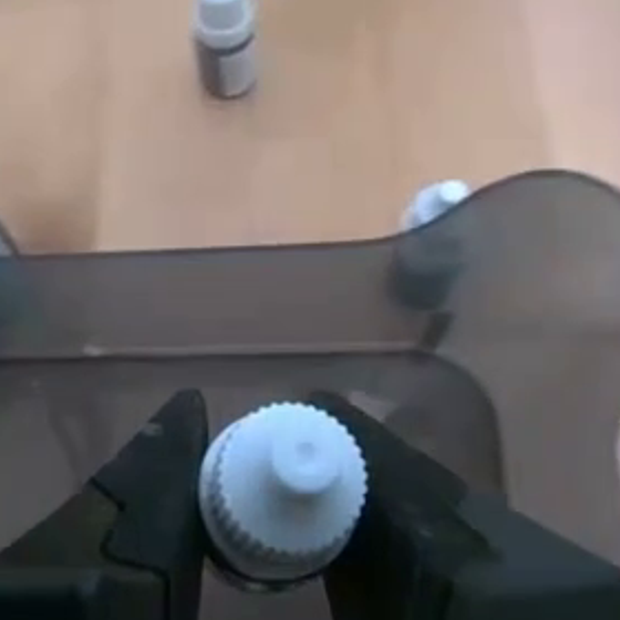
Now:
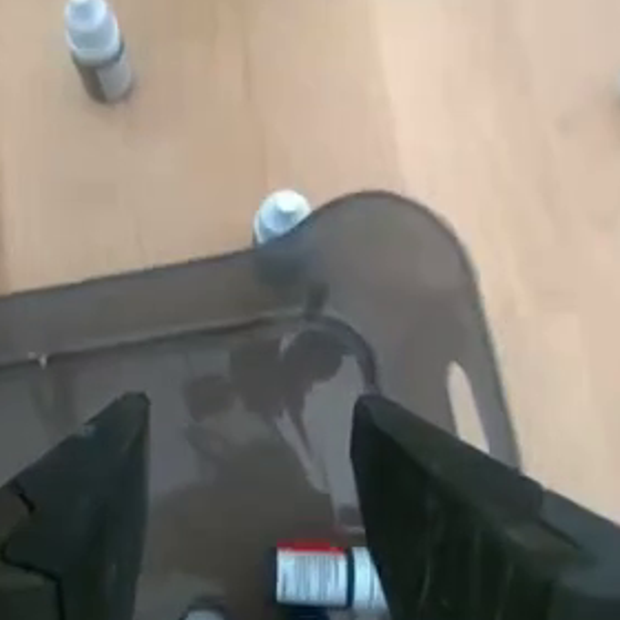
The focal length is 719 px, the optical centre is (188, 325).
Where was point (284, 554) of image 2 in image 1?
out of view
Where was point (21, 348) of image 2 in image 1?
[103, 352]
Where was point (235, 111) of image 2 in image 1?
[367, 116]
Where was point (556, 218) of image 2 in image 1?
out of view
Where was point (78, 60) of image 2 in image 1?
[203, 43]
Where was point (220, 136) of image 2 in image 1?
[348, 141]
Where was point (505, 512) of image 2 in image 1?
on the gripper
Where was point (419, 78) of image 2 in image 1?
[581, 95]
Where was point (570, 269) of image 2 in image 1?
out of view
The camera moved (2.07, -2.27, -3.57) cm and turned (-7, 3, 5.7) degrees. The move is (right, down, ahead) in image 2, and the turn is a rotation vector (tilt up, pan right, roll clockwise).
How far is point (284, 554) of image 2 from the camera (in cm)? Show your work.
In image 1: out of view, so can't triangulate
Depth ≈ 21.0 cm
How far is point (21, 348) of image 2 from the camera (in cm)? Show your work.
In image 1: (103, 352)
Lens distortion: small
Without the rotation = (103, 352) rotated by (7, -3, -5.7) degrees = (63, 274)
Disparity in y = 274 − 348 = -74 px
Pixels from centre = 274 − 325 = -51 px
Depth = (focal length × move down − pixels from centre × move ahead) ÷ disparity = (719 × (-2.27) − (-51) × (-3.57)) ÷ (-74) = (-1632.13 − 182.07) ÷ (-74) = -1814.2 ÷ (-74) = 24.5 cm
